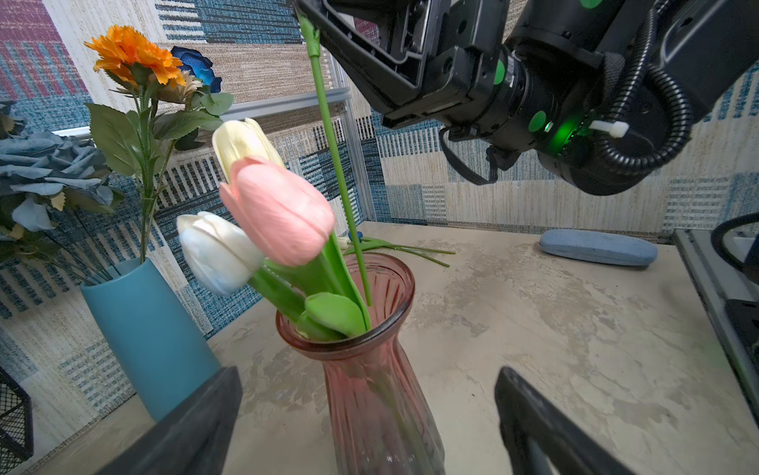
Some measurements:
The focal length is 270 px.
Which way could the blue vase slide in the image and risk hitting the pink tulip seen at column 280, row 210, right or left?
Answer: right
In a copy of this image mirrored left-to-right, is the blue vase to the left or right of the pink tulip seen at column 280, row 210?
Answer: right
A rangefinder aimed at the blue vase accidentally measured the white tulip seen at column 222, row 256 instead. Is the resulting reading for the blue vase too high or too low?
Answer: too low
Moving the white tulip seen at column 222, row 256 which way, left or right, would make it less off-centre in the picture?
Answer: right
